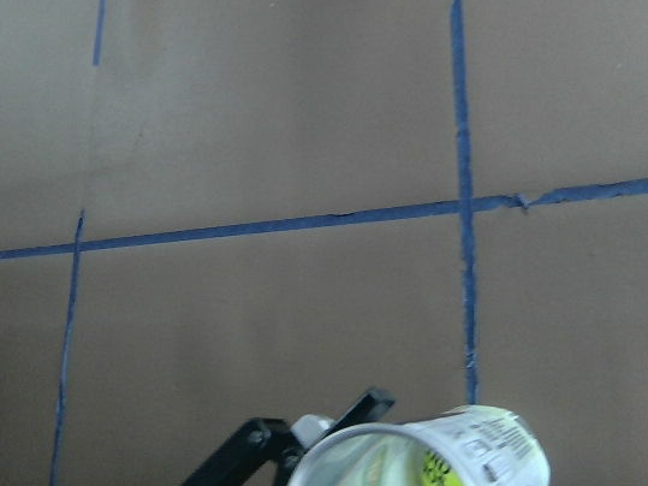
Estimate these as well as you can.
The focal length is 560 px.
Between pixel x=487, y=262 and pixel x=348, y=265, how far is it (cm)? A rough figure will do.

~11cm

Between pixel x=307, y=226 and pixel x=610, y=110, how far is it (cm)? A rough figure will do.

~24cm

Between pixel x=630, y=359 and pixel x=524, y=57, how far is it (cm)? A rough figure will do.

~22cm

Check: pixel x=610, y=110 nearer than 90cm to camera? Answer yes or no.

yes

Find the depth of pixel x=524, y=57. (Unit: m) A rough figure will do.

Its depth is about 0.41m.

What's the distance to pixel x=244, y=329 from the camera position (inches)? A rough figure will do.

About 19in from the camera.

